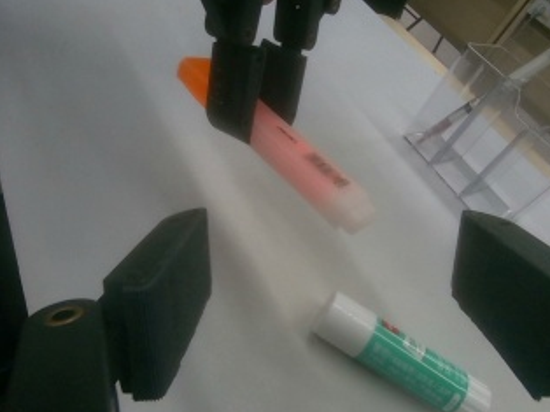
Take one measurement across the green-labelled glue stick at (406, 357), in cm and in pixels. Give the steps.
Physical size ≈ 2.3 cm
Opposite edges: (392, 381), (415, 344)
Size in pixels = sqrt((415 - 392)^2 + (381 - 344)^2) = 44 px
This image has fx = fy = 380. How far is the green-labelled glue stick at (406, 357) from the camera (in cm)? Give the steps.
Distance from the camera = focal length * physical size / size in pixels = 380 * 2.3 / 44 = 19.9 cm
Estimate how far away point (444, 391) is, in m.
0.192
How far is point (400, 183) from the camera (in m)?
0.330
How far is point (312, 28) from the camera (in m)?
0.182
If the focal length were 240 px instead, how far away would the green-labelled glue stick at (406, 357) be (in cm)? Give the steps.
Distance from the camera = focal length * physical size / size in pixels = 240 * 2.3 / 44 = 12.5 cm
